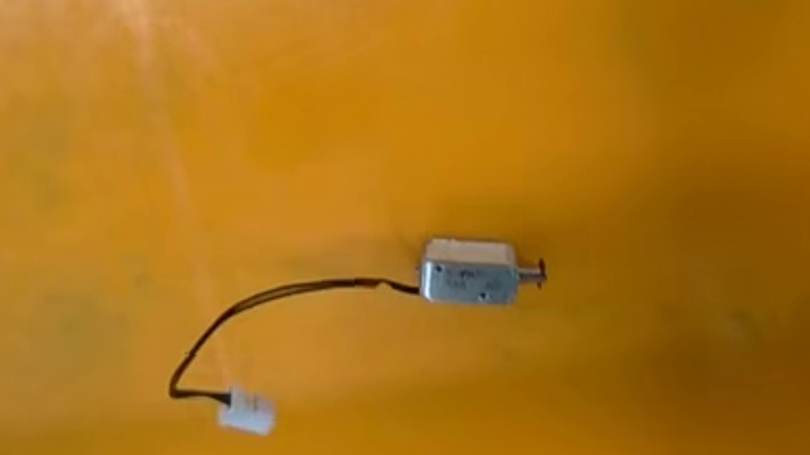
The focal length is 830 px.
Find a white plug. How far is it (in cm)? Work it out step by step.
Location: (242, 412)
Endpoints: (221, 405), (273, 417)
Apparent size = √((273 - 221)² + (417 - 405)²) = 53 px
Physical size ≈ 1.3 cm
Depth = focal length · physical size / apparent size = 830 · 1.3 / 53 = 20.4 cm
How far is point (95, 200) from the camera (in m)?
0.180
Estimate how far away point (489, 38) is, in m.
0.174
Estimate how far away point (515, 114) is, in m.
0.179
